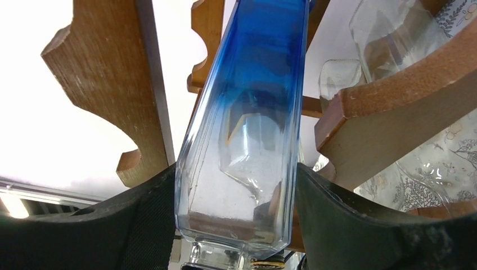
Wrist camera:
How far is the fingertip position from the blue bottle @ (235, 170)? Tell me briefly.
=> About 0.031m from the blue bottle.
